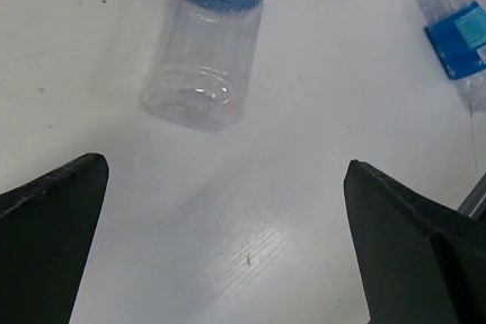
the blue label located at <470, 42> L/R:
right
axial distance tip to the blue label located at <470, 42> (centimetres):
24.8
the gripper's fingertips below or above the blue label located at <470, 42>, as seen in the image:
below
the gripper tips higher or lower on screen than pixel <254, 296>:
higher
